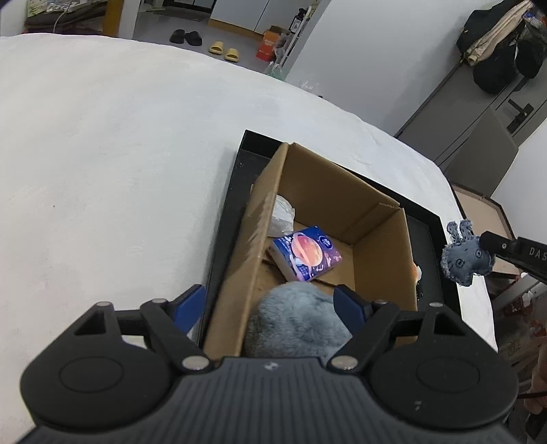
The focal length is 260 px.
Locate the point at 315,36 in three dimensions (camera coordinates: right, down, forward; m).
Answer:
(0.251, -1.085, 1.119)

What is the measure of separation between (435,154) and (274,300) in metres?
1.534

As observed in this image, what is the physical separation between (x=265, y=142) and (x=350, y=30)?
1.309 metres

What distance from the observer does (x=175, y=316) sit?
99 millimetres

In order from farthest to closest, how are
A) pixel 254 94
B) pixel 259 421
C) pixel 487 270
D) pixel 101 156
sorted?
pixel 254 94, pixel 101 156, pixel 487 270, pixel 259 421

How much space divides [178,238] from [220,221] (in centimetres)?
4.7

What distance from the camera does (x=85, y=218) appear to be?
21.1 centimetres

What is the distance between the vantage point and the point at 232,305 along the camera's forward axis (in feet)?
0.520

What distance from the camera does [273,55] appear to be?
1691 mm

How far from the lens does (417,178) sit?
583 mm

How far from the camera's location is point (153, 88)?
1.189 feet

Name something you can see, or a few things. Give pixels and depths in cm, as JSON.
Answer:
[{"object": "grey plush", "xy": [297, 328], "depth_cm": 16.2}, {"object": "crumpled white bag", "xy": [282, 215], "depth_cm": 26.0}, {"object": "blue tissue pack", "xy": [306, 253], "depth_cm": 25.1}, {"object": "cardboard box", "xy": [342, 191], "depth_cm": 26.3}, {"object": "doll", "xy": [462, 261], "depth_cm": 21.1}]

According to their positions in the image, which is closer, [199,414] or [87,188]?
[199,414]

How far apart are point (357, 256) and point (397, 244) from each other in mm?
65

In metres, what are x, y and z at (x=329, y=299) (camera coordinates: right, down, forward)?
(0.049, 0.059, 0.204)

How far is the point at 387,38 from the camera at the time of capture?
105.7cm

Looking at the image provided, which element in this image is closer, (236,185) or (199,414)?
(199,414)

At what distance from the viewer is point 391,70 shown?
123.3cm
